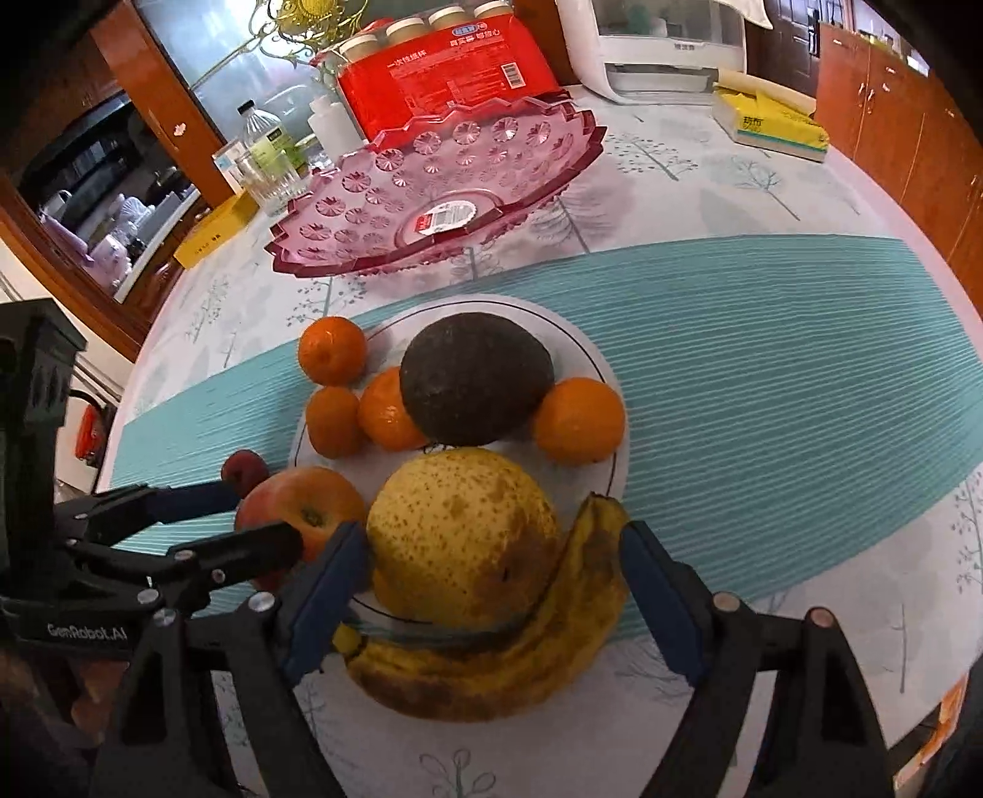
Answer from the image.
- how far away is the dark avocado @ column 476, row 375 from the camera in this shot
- approx. 0.136m
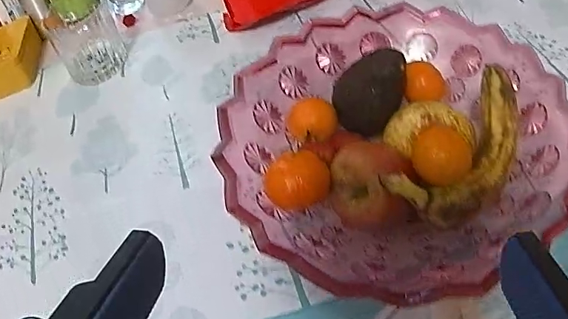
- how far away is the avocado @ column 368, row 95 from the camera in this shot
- approx. 0.347m
